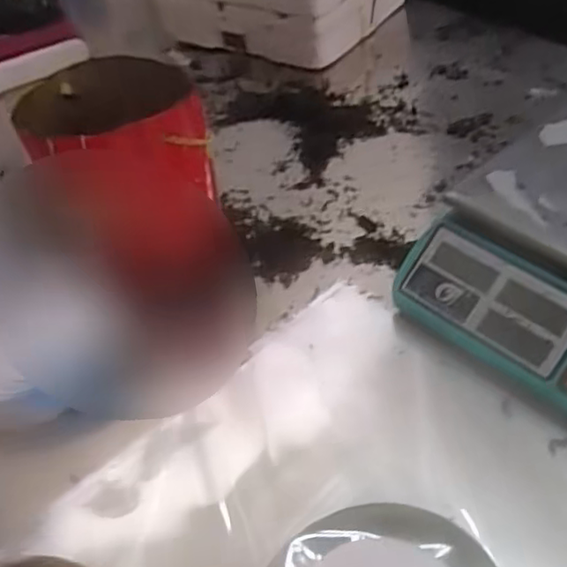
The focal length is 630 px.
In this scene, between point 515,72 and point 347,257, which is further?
point 515,72

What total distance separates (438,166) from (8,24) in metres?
0.80

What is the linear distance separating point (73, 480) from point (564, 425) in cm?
42.6

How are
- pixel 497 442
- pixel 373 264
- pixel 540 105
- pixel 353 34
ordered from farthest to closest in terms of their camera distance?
pixel 353 34, pixel 540 105, pixel 373 264, pixel 497 442

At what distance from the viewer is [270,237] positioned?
2.529ft

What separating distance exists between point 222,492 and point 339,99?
0.61 m

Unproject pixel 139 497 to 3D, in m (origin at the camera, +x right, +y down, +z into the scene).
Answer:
(-0.122, 0.189, 0.561)

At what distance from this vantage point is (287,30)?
97.1 centimetres

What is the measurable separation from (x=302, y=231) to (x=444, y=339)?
0.808ft

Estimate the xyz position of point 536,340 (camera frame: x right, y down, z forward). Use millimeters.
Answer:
(229, 51, 540)

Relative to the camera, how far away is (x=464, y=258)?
0.60m

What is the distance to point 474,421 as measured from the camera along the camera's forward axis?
1.806 ft

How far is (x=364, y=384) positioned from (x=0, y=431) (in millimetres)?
336

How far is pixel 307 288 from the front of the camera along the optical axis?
27.33 inches

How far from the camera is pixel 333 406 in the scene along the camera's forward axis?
593mm

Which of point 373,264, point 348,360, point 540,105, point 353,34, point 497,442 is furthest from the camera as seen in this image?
point 353,34

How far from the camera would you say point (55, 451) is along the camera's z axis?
0.58 metres

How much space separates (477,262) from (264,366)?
0.752ft

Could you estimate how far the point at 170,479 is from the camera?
1.859 ft

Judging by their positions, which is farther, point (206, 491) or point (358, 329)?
point (358, 329)

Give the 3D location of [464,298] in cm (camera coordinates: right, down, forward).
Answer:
(17.4, 1.5, 58.8)

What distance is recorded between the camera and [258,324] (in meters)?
0.66

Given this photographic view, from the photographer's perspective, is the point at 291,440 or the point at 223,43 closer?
the point at 291,440
